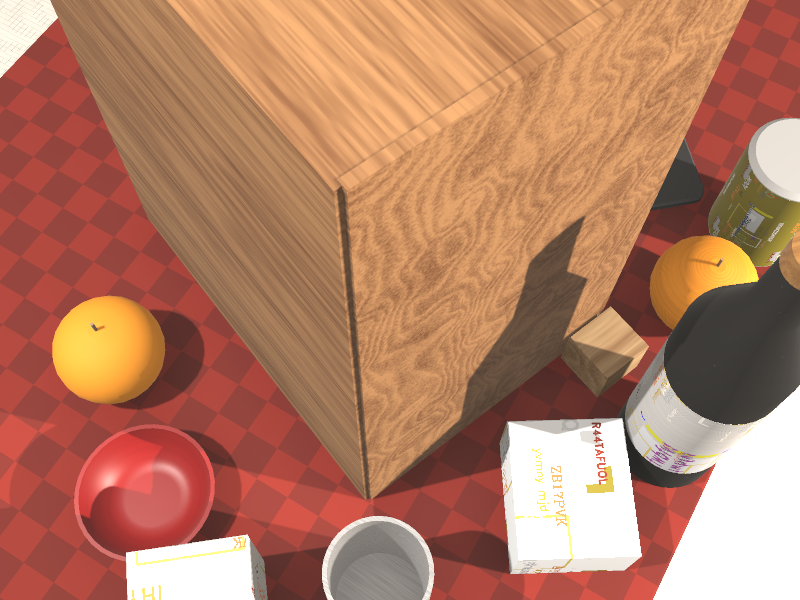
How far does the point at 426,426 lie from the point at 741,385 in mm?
209

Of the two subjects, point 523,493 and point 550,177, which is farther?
point 523,493

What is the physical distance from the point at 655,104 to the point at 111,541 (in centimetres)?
47.2

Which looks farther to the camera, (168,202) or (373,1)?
(168,202)

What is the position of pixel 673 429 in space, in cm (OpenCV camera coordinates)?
(17.5, 8.3, 62.5)

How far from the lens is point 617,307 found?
2.571ft

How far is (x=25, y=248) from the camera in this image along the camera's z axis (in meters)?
0.802

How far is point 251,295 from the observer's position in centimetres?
60.0

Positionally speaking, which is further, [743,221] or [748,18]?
[748,18]

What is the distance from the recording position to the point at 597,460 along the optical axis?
674 millimetres

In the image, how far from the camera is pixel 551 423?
2.246 ft

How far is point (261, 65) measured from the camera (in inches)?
13.77

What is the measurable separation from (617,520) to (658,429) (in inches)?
2.71

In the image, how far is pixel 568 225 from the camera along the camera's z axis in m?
0.520

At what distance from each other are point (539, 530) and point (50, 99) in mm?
565

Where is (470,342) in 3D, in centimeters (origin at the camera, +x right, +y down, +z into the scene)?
(4.1, 2.5, 56.9)

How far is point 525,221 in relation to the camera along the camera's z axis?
1.542ft
